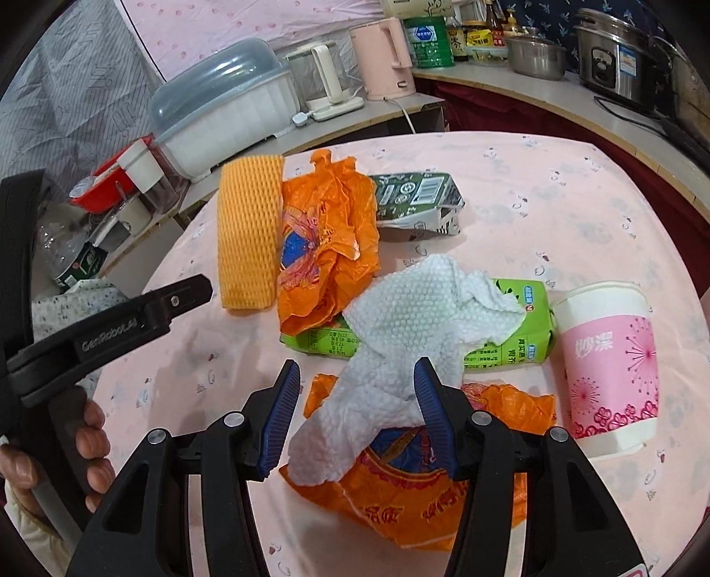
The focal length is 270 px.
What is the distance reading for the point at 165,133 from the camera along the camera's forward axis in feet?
1.495

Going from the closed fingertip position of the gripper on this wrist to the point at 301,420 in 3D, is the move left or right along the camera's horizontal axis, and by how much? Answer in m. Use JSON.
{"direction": "left", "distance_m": 0.036}

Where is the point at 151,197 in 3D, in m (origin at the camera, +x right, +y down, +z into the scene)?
(-0.521, -0.256, 0.517)

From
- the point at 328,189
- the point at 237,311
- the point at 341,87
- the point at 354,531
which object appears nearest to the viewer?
the point at 354,531

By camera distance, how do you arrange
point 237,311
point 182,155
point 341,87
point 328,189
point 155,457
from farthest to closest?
point 341,87 → point 182,155 → point 237,311 → point 328,189 → point 155,457

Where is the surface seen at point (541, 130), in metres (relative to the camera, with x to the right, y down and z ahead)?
(0.370, -0.337, 0.381)

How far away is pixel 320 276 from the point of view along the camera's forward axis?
0.505 ft

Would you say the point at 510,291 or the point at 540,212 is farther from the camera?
the point at 540,212

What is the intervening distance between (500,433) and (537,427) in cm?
5.1

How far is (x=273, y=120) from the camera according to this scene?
1.871 ft

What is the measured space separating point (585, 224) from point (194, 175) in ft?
2.669

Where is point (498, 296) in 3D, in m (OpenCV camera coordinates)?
(0.078, -0.001, 0.137)

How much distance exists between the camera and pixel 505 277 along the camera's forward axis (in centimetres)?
17.6

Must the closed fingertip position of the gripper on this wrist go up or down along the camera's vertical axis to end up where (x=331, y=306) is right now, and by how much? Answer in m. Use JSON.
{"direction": "up", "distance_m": 0.032}

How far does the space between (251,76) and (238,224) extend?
0.577 meters

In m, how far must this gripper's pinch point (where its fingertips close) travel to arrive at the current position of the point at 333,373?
0.046

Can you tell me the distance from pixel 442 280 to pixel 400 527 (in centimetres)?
12.8

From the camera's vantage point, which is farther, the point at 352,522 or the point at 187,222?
the point at 187,222

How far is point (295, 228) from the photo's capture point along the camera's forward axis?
217 mm

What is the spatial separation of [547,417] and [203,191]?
0.713m

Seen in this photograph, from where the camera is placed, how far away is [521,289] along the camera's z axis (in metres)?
0.142

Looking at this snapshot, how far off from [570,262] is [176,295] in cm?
26.9

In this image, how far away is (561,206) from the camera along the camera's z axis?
0.647 ft

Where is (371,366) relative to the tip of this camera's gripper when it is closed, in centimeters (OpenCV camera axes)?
(0.6, -0.4, 0.2)

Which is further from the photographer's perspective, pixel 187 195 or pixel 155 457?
pixel 187 195

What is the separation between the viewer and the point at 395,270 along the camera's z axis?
0.683 feet

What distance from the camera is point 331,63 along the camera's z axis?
0.477 meters
